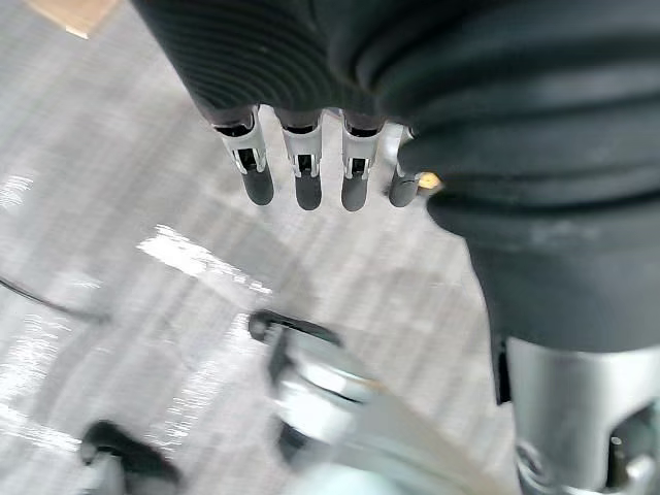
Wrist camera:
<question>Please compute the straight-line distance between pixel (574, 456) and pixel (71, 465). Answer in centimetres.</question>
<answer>approx 72.8 centimetres</answer>
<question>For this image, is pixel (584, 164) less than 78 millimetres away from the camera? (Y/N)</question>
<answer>Y.</answer>
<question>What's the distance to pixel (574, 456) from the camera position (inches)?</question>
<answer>Approximately 2.4 inches.</answer>
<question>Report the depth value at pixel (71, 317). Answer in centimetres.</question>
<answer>The depth is 51.8 centimetres.</answer>
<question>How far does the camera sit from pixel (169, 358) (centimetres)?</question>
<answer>Depth: 54.4 centimetres.</answer>
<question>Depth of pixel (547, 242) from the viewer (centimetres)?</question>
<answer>It's about 5.1 centimetres away.</answer>
